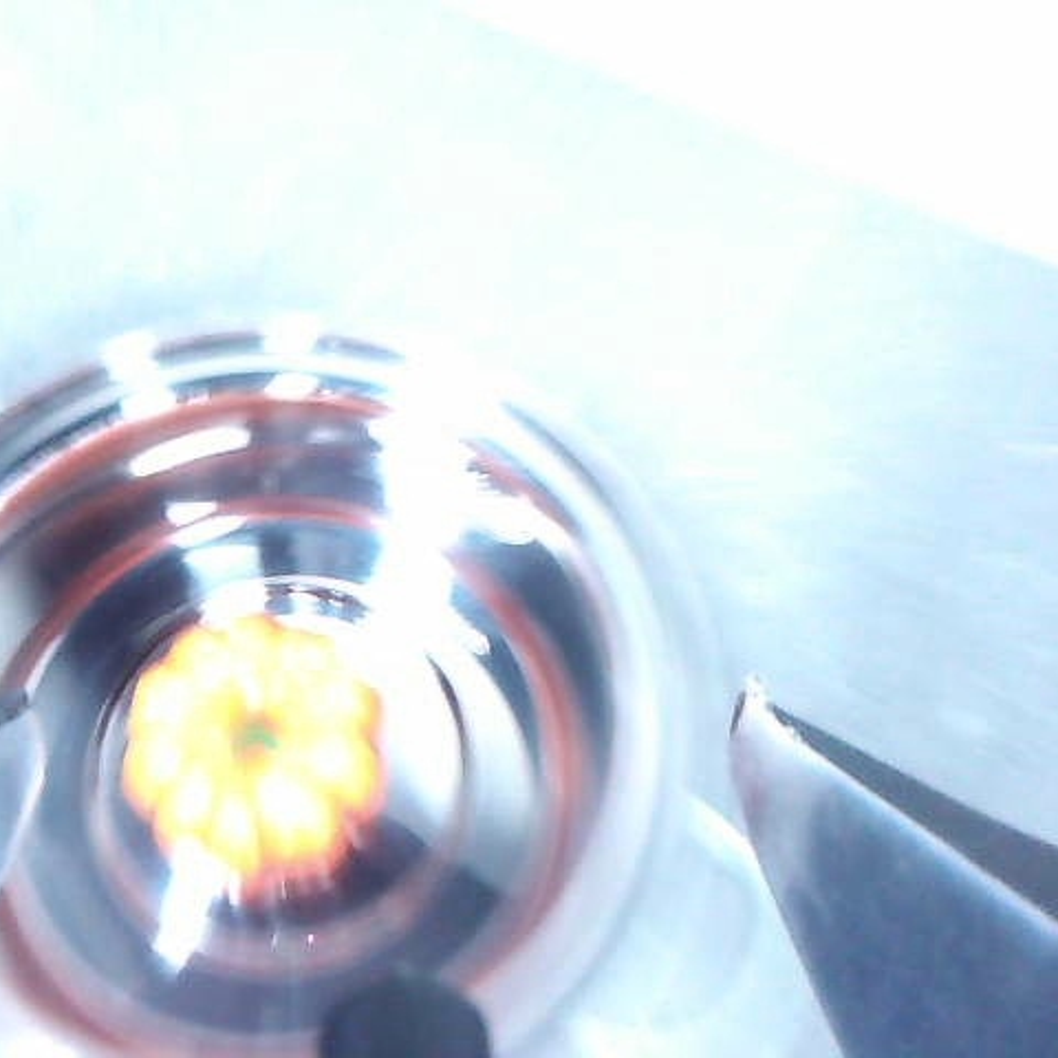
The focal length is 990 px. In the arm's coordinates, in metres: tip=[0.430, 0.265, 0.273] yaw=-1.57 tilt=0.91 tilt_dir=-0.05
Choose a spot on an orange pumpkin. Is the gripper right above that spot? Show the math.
Orange pumpkin: at (250, 765)
Going straight down, the gripper lands at: (331, 942)
Error right in the image ≈ -0.027 m
Error up in the image ≈ 0.037 m
Image right, in the arm's axes = (cos(yaw), sin(yaw)) = (cos(-1.57), sin(-1.57)) = (0.001, -1.000)
Image up, in the arm's axes = (-sin(yaw), cos(yaw)) = (1.000, 0.001)
Move = error right × image right + error up × image up = -0.027 × (0.001, -1.000) + 0.037 × (1.000, 0.001) = (0.037, 0.027) m
New position = tip + move = (0.430, 0.265) + (0.037, 0.027) = (0.467, 0.292) m
Distance to move = √(0.037² + 0.027²) = 0.046 m
Lined up (within 0.02 m)? 0.046 ≥ 0.02, so no
